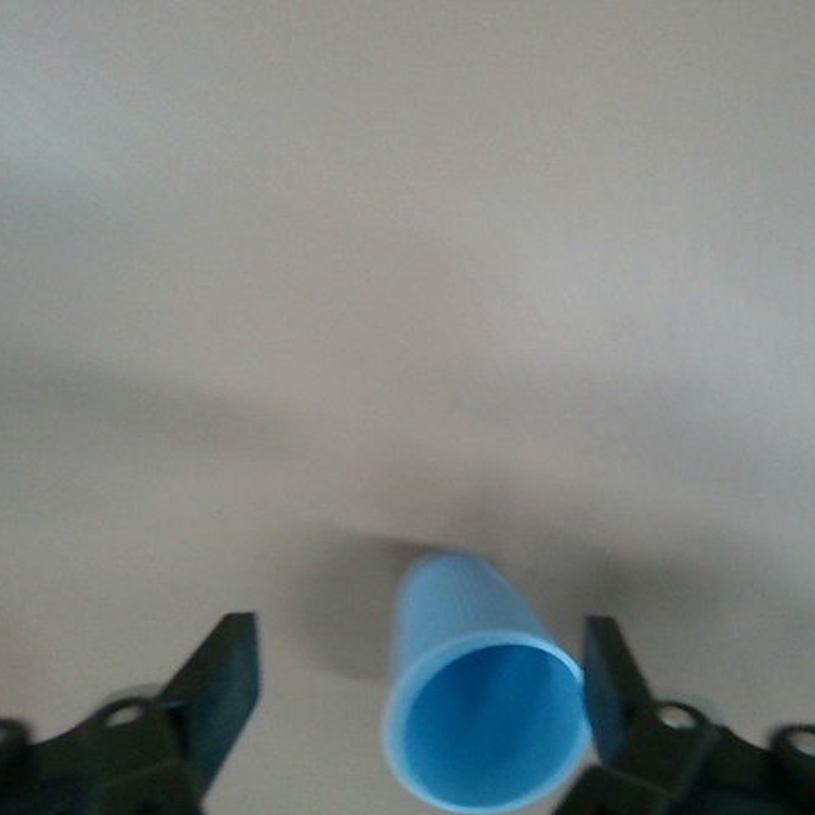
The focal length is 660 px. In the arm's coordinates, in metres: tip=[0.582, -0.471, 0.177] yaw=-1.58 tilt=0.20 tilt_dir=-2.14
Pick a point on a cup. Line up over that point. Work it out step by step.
Cup: pixel (513, 739)
Going straight down, the gripper lands at: (381, 474)
Error right in the picture: about 0.045 m
Error up in the picture: about -0.092 m
Picture right, in the arm's axes = (cos(yaw), sin(yaw)) = (cos(-1.58), sin(-1.58)) = (-0.009, -1.000)
Picture up, in the arm's axes = (-sin(yaw), cos(yaw)) = (1.000, -0.009)
Move = error right * picture right + error up * picture up = 0.045 * (-0.009, -1.000) + (-0.092) * (1.000, -0.009) = (-0.092, -0.044) m
Target = tip + move = (0.582, -0.471) + (-0.092, -0.044) = (0.490, -0.515) m
Length of the move = sqrt((-0.092)^2 + (-0.044)^2) = 0.102 m
Lined up already (within 0.02 m)? 0.102 >= 0.02, so no
